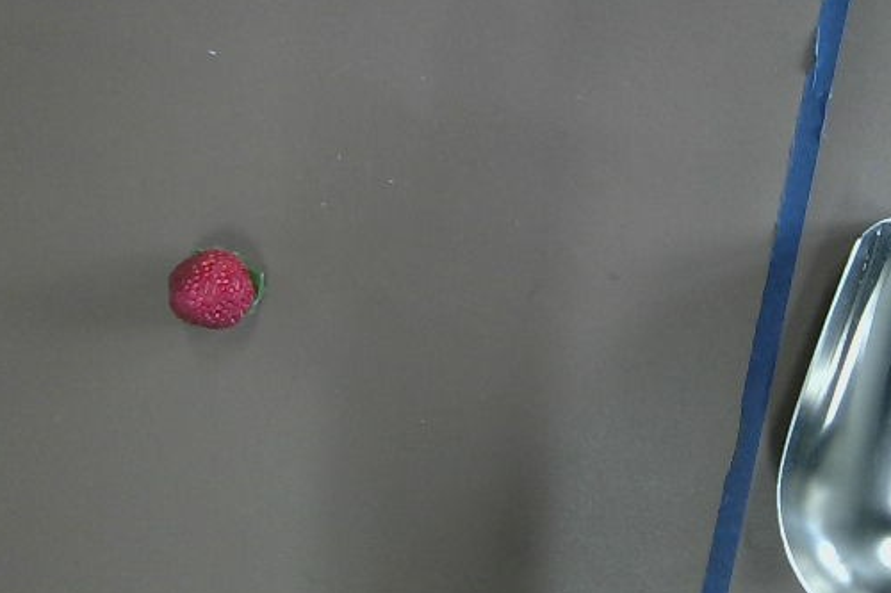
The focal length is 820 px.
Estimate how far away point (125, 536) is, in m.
0.343
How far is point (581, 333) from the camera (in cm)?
32.6
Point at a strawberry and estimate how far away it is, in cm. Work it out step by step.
Location: (212, 289)
Edge pixels: (170, 289), (261, 289)
Span in pixels = 261 − 170 = 91 px
Physical span ≈ 3.3 cm
Distance from the camera = focal length × physical span / span in pixels = 820 × 3.3 / 91 = 29.7 cm
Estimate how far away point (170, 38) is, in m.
0.338
